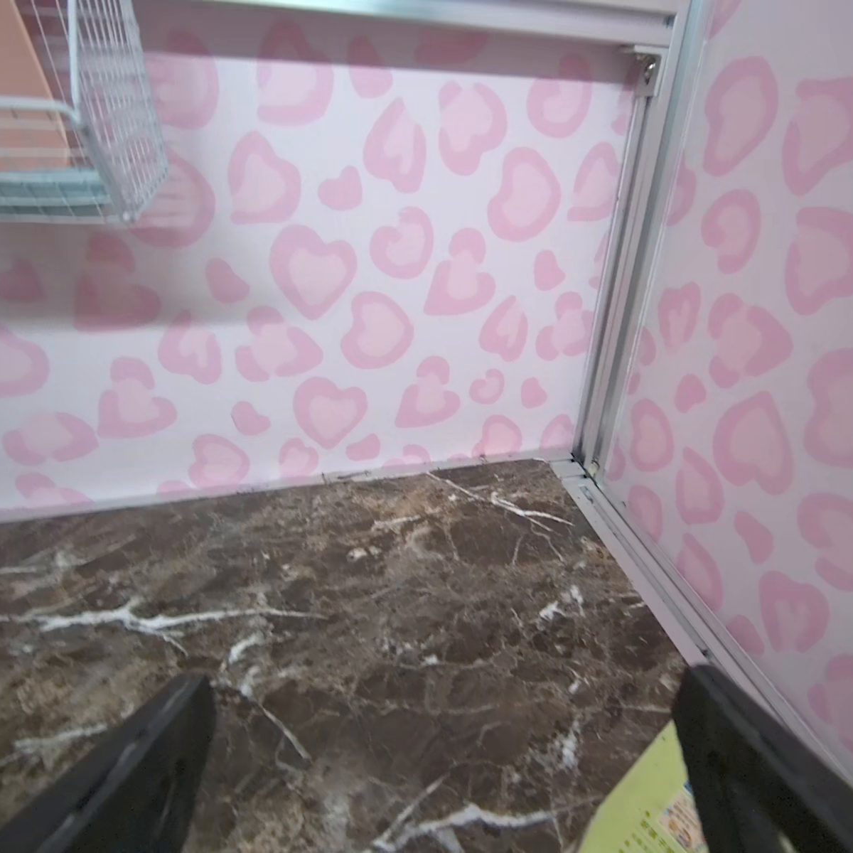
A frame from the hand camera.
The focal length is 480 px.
<question>Need to know: does aligning with the booklet at (x=667, y=812) require a leftward move of the jaws? Yes or no?</question>
<answer>No</answer>
<question>10cm forward along the gripper axis — would that still leave it short of the booklet at (x=667, y=812)? Yes or no?</question>
<answer>No</answer>
